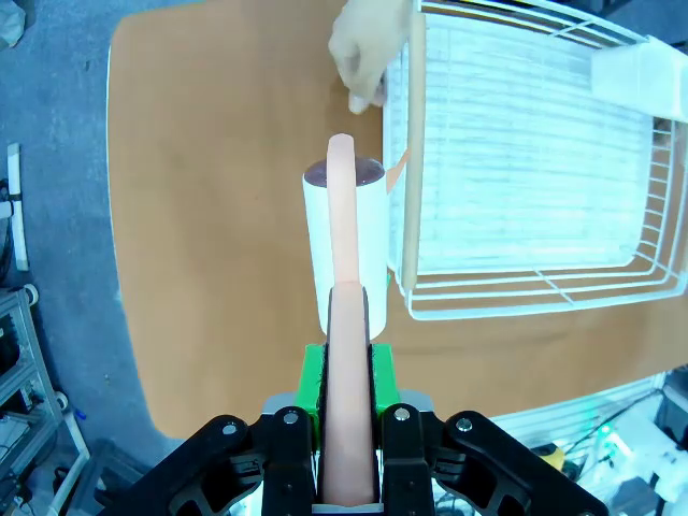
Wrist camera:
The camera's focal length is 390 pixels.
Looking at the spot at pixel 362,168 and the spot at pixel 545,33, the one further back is the spot at pixel 545,33.
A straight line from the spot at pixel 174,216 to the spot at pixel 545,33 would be 21.5 inches long.
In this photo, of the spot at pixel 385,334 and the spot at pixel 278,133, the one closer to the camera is the spot at pixel 278,133.
